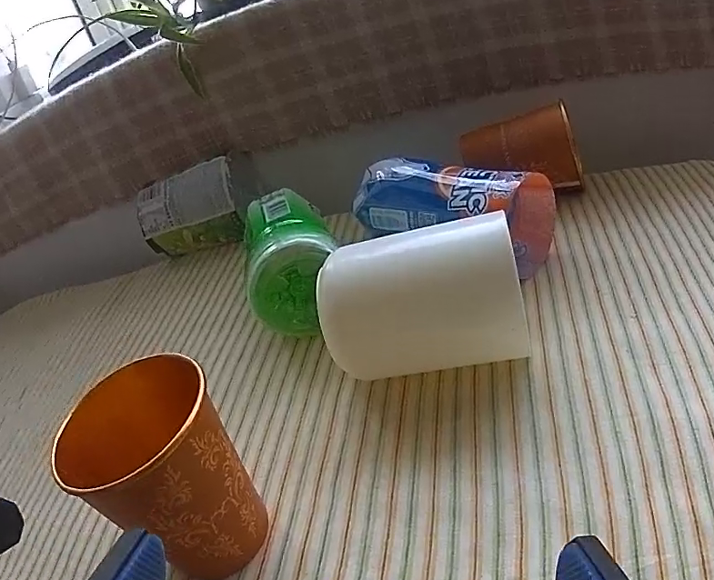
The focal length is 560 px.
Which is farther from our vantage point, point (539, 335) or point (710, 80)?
point (710, 80)

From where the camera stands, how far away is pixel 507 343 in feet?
0.825

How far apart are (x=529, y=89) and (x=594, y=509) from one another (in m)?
0.370

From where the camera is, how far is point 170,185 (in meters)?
0.481

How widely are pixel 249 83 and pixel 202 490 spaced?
0.383m

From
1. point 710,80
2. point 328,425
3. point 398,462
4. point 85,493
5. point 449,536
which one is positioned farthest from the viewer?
point 710,80

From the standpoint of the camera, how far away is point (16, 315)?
56.2 cm

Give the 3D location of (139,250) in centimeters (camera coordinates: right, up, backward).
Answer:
(-23.7, 4.9, -58.2)

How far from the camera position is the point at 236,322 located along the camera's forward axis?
391 mm

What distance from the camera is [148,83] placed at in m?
0.477

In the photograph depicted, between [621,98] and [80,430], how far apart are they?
48.0 cm

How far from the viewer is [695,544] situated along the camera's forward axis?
169 millimetres

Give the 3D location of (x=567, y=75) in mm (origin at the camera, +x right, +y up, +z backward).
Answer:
(179, 193, -439)

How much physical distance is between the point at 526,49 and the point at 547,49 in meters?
0.018

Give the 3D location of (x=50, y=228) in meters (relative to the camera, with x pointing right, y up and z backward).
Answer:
(-0.351, 0.082, -0.577)

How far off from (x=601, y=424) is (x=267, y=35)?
40.0 centimetres

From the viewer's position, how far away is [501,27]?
424 mm

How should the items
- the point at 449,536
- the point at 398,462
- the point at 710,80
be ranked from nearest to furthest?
1. the point at 449,536
2. the point at 398,462
3. the point at 710,80

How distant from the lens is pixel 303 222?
14.11 inches

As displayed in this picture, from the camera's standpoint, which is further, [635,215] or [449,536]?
[635,215]

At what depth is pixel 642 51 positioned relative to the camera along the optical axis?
1.355ft

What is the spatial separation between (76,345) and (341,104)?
12.34 inches

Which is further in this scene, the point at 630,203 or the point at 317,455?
the point at 630,203
